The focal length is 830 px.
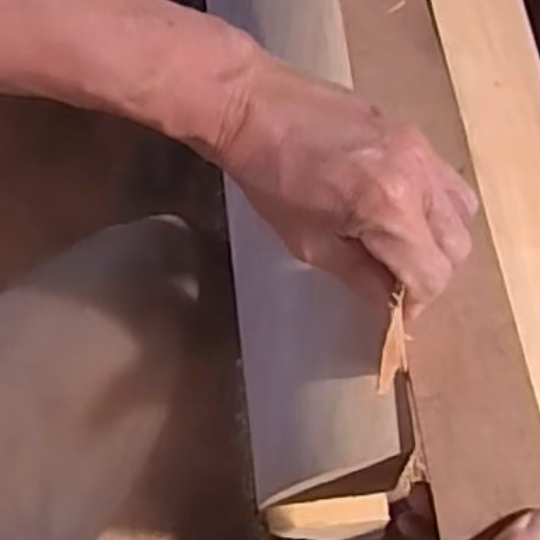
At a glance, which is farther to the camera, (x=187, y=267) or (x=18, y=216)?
(x=18, y=216)

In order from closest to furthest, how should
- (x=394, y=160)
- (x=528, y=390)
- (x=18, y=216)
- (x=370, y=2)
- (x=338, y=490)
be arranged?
(x=394, y=160) → (x=528, y=390) → (x=338, y=490) → (x=370, y=2) → (x=18, y=216)

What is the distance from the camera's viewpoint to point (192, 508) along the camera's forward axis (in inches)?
29.08

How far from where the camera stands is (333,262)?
388 millimetres

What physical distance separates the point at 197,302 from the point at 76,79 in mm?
222

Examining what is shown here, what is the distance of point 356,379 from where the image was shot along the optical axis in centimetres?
41.9

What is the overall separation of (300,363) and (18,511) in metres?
0.185

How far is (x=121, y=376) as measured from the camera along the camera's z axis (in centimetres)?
49.9

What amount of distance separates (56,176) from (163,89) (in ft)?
1.870

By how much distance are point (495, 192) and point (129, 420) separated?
25.1 cm

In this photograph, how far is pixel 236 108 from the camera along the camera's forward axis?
0.357m

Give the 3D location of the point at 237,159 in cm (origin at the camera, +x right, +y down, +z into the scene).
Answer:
(-1.4, -4.8, 36.1)

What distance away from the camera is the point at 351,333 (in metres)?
0.432

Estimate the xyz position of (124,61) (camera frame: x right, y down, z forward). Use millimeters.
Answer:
(-60, -86, 339)

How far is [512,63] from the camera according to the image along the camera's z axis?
0.514m

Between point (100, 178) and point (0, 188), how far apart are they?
0.356ft

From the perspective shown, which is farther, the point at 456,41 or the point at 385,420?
the point at 456,41

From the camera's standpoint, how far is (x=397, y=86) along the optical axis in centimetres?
48.6

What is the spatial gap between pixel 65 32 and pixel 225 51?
0.069 m

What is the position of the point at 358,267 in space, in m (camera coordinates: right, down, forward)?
(0.041, -0.001, 0.386)

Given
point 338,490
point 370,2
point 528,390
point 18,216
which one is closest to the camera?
point 528,390

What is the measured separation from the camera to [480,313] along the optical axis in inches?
16.42

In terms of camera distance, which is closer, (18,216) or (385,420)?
(385,420)
